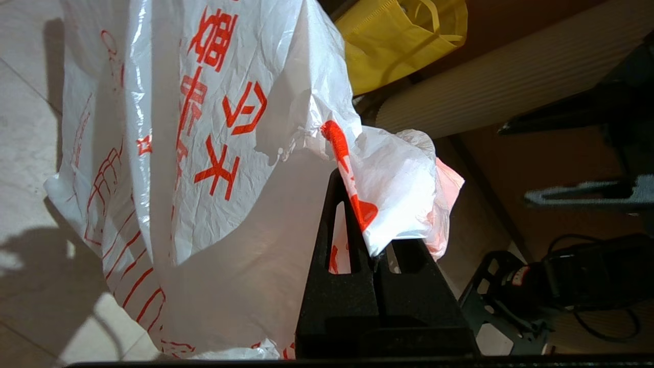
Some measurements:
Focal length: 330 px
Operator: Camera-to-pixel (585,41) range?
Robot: I'd say 0.524 m.
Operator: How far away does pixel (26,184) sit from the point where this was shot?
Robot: Estimated at 0.605 m.
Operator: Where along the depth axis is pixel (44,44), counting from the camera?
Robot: About 0.640 m.
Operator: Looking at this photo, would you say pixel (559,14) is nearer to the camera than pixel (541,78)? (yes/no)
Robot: No
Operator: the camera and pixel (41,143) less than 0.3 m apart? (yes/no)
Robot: No
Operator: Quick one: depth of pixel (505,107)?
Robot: Somewhere near 0.663 m.
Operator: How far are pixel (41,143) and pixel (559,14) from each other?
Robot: They're about 1.120 m apart.
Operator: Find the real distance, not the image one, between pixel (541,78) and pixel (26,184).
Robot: Close to 0.949 m.
